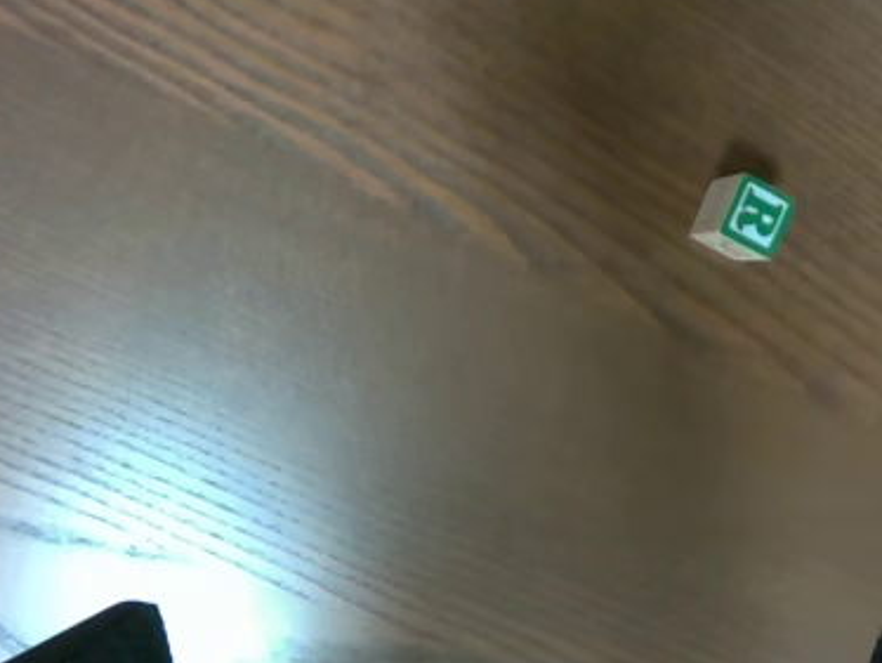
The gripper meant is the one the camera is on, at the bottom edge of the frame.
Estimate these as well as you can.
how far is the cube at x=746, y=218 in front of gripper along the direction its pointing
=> around 0.266 meters
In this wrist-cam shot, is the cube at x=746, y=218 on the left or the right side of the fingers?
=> right
